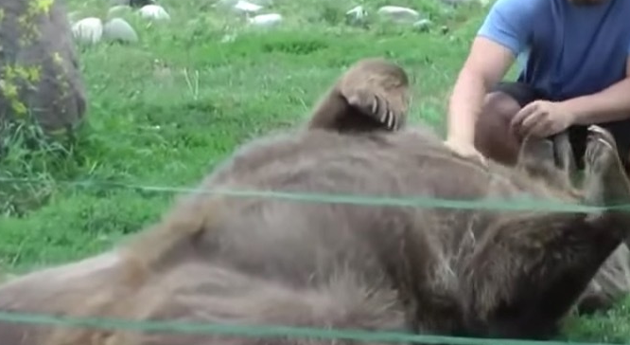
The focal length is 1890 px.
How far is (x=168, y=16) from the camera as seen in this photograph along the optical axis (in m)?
11.3

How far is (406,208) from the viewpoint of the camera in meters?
5.02

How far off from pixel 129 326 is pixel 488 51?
2.57 m

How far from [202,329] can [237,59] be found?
6.18m

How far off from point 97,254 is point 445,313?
56.2 inches

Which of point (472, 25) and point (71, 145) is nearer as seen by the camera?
point (71, 145)

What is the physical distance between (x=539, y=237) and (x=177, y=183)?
7.24ft

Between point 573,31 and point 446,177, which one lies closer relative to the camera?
point 446,177

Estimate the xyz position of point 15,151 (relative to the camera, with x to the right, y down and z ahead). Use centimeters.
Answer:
(-108, -8, 685)

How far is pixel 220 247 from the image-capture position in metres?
4.93

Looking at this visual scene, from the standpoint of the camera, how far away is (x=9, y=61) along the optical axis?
697cm

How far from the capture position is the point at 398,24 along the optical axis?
1112 centimetres

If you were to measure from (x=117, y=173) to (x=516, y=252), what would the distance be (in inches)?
94.5

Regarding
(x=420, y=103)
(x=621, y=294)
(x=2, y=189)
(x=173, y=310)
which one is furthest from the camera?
(x=420, y=103)

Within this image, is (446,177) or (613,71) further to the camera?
(613,71)

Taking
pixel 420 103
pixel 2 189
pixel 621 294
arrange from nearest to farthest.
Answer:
1. pixel 621 294
2. pixel 2 189
3. pixel 420 103

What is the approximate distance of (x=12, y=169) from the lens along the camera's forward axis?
6.77 meters

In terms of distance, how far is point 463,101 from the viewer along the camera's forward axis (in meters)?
6.03

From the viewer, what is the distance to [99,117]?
25.9ft

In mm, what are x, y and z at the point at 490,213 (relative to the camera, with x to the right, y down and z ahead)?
(483, 113, 5183)

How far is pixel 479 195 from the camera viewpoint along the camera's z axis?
5.25 m

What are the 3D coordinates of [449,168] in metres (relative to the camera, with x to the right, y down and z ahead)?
(0.38, -0.01, 5.28)

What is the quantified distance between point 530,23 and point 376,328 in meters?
1.74
